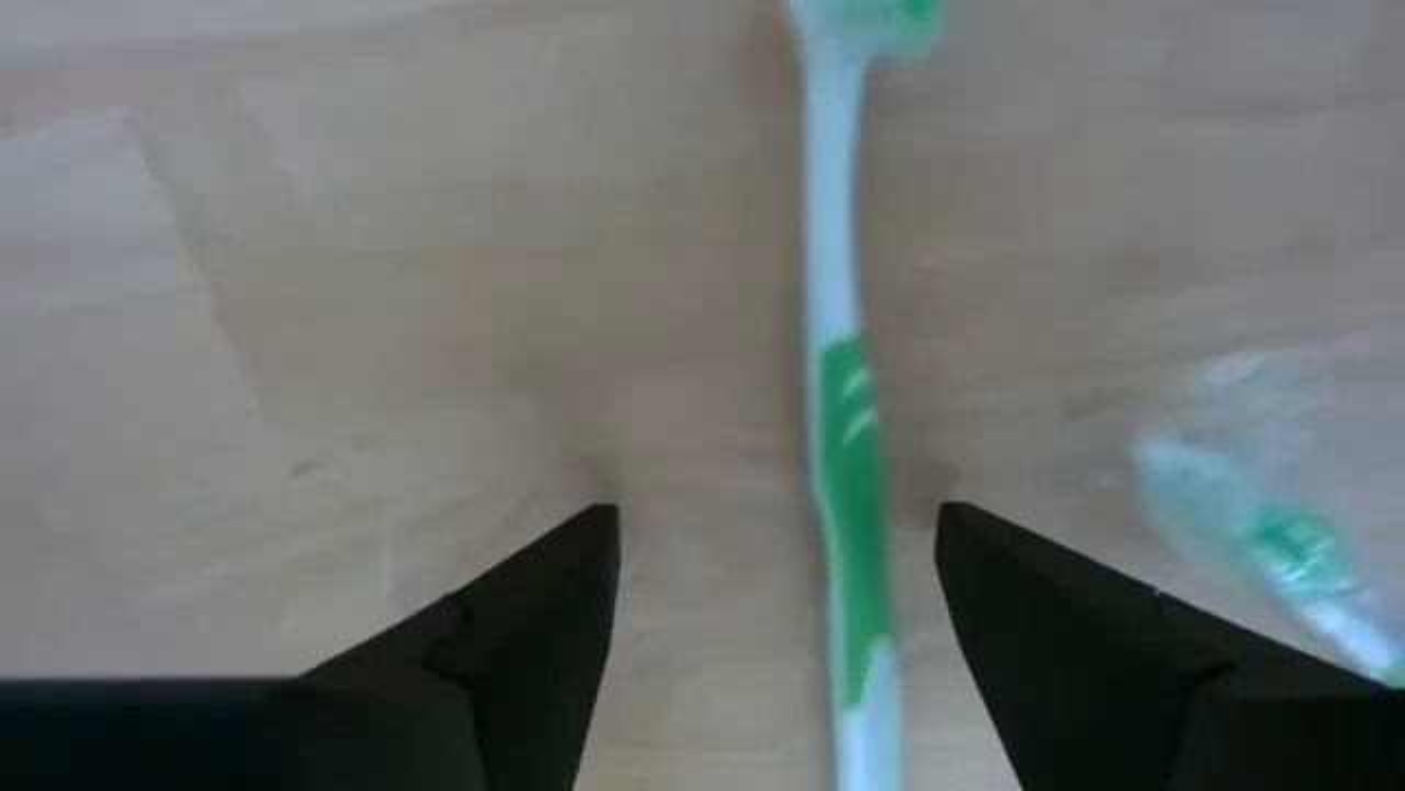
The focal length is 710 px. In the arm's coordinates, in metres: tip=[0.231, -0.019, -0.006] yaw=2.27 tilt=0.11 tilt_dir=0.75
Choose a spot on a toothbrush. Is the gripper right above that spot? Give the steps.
Toothbrush: at (850, 515)
Going straight down, the gripper lands at: (770, 500)
Offset right in the image ~ 0.012 m
Offset up in the image ~ -0.001 m
Image right, in the arm's axes = (cos(yaw), sin(yaw)) = (cos(2.27), sin(2.27)) = (-0.644, 0.765)
Image up, in the arm's axes = (-sin(yaw), cos(yaw)) = (-0.765, -0.644)
Move = offset right * image right + offset up * image up = 0.012 * (-0.644, 0.765) + (-0.001) * (-0.765, -0.644) = (-0.007, 0.010) m
Goal = tip + move = (0.231, -0.019) + (-0.007, 0.010) = (0.224, -0.009) m
Length of the move = sqrt((-0.007)**2 + 0.010**2) = 0.012 m
Lined up (within 0.02 m)? 0.012 < 0.02, so yes
